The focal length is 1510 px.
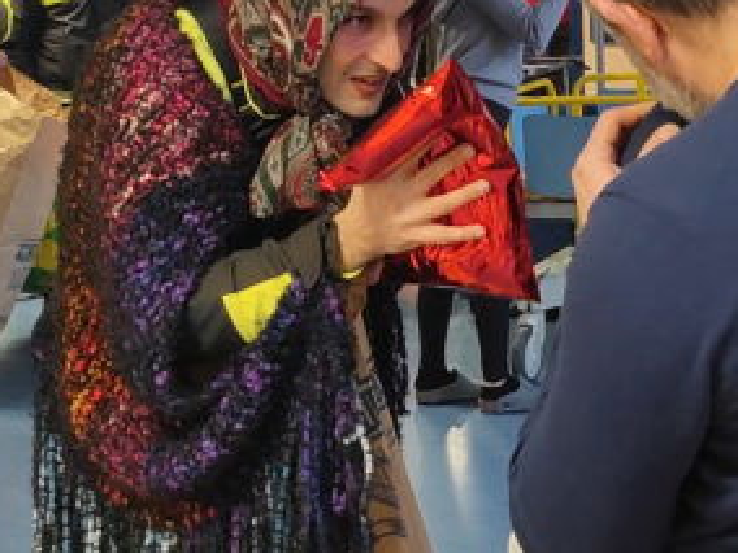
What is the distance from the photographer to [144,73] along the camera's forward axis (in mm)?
1588

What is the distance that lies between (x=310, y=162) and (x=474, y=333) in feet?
12.7

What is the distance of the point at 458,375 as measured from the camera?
4.71m

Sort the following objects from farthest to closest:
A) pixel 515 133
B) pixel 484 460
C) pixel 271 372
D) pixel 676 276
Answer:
pixel 515 133 > pixel 484 460 > pixel 271 372 > pixel 676 276

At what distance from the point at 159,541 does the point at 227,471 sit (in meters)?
0.12

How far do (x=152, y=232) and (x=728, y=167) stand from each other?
0.73 metres

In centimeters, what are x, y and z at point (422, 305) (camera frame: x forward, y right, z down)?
(453, 16, 8)

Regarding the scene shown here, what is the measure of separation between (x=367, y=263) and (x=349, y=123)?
0.15 m

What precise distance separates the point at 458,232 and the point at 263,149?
242mm

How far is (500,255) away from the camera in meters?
1.55

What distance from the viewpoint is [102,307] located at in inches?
62.8

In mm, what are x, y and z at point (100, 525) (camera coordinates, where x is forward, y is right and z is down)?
(1658, -276, 259)

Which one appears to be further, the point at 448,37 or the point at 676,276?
the point at 448,37

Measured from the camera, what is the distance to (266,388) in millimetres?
1517

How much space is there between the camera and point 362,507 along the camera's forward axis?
5.17 ft

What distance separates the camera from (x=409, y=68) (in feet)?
5.68

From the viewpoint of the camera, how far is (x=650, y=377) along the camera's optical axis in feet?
3.20

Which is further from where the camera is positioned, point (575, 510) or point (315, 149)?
point (315, 149)

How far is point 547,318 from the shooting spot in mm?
5018

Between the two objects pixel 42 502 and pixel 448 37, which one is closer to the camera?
pixel 42 502

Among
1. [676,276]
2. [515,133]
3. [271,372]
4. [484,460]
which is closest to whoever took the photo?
[676,276]

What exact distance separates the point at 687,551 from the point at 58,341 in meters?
0.82

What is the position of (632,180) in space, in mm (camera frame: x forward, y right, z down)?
(994, 175, -63)
